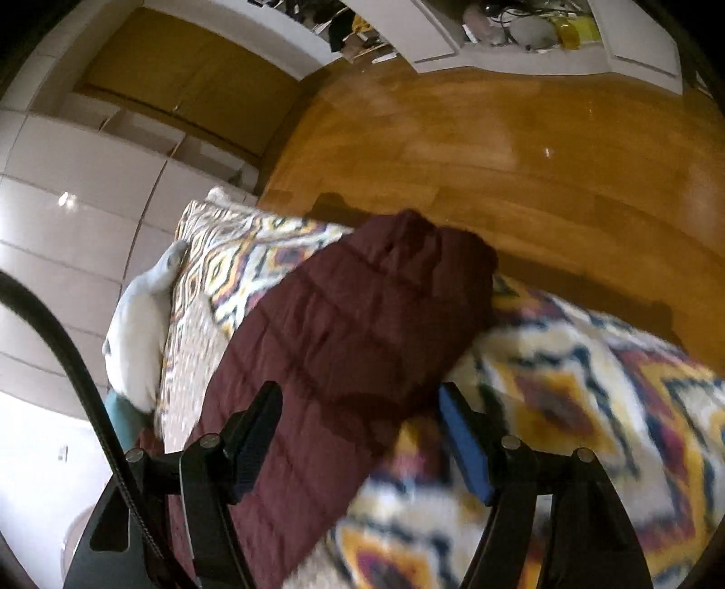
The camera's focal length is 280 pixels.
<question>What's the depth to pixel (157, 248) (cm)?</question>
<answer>144.3 cm</answer>
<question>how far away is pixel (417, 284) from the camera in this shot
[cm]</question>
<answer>14.9 cm</answer>
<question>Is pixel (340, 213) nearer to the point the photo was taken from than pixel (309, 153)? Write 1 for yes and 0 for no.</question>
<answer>1</answer>
